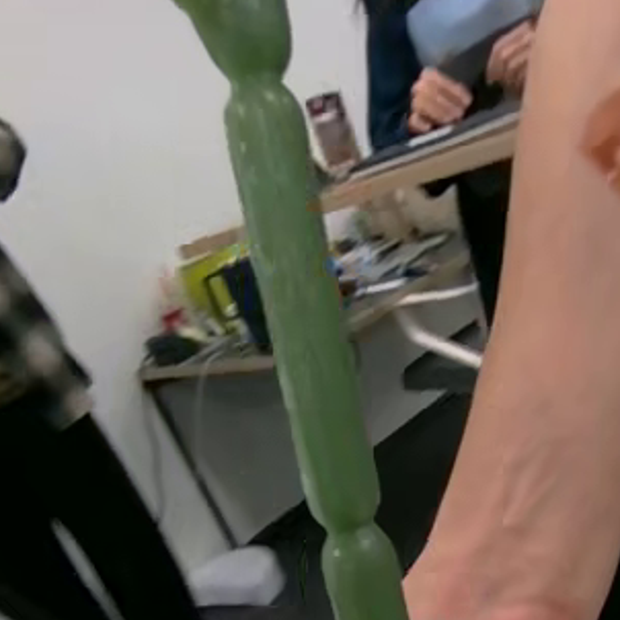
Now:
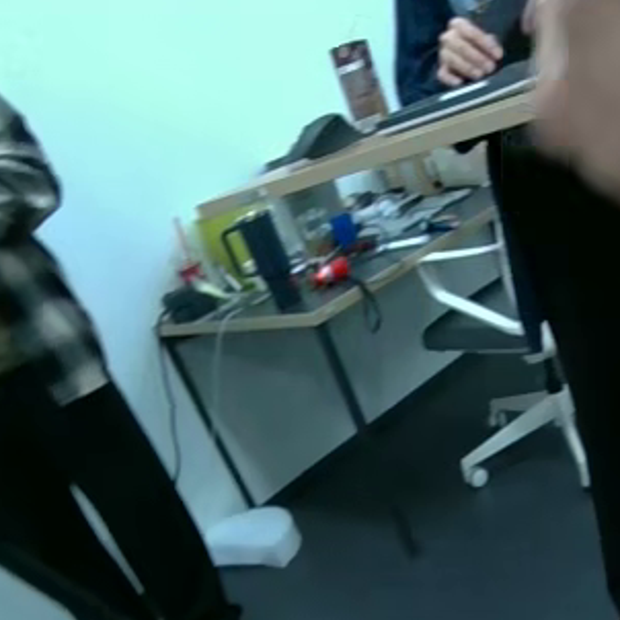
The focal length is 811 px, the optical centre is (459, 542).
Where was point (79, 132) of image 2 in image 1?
[64, 183]
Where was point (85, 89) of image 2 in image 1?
[71, 142]
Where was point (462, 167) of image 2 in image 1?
[438, 214]
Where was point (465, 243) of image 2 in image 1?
[442, 285]
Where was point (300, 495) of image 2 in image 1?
[284, 535]
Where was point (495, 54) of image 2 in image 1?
[464, 101]
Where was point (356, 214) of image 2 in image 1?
[336, 260]
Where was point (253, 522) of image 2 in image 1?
[236, 562]
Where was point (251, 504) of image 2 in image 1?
[234, 544]
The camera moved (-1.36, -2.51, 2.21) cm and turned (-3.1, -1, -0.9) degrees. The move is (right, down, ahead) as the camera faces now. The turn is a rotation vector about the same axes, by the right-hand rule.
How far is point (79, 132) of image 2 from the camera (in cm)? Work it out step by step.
Match in image 1: (64, 183)
Lens distortion: too large to triangulate
Depth by eye ≈ 211.6 cm
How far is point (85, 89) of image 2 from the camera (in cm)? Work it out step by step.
Match in image 1: (71, 142)
Lens distortion: too large to triangulate
Depth by eye ≈ 211.2 cm
